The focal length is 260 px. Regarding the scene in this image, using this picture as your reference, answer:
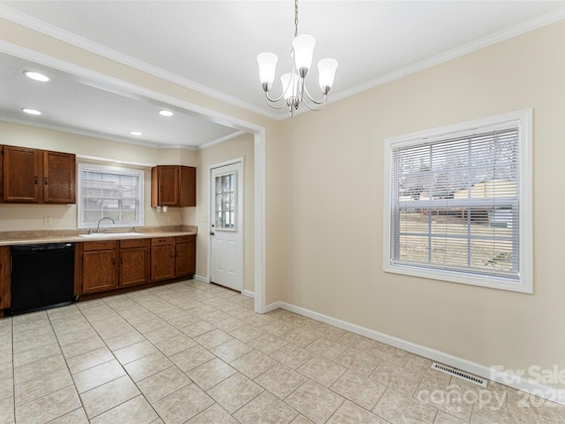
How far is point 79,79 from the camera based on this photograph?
2.12 meters

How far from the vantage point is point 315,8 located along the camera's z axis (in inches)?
71.2

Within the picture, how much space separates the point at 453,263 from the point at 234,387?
212 cm

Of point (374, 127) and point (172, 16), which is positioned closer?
point (172, 16)

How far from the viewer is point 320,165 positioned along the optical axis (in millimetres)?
3273

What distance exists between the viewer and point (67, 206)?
4251 millimetres

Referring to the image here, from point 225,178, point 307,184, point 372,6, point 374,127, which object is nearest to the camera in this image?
point 372,6

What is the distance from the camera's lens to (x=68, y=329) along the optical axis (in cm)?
296

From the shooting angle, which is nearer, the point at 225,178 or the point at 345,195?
the point at 345,195

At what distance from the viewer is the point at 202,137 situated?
15.4ft

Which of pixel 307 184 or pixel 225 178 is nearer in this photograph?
pixel 307 184

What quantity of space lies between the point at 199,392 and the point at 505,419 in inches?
81.8

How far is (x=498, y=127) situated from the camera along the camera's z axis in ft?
7.04

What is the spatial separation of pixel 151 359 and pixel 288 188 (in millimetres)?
2460

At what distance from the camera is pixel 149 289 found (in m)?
4.58

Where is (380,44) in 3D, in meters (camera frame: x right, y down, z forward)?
(0.81, -1.38, 2.21)

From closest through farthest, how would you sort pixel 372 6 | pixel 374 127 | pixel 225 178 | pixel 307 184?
pixel 372 6 < pixel 374 127 < pixel 307 184 < pixel 225 178

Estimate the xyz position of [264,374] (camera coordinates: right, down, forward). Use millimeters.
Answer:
(-151, 1344, 2181)

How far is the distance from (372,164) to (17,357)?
386 cm

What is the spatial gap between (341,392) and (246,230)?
108 inches

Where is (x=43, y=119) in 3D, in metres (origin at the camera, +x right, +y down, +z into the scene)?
(-3.52, -1.35, 3.79)

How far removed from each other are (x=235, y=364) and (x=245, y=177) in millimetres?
2789

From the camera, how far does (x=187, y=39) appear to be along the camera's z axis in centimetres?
212
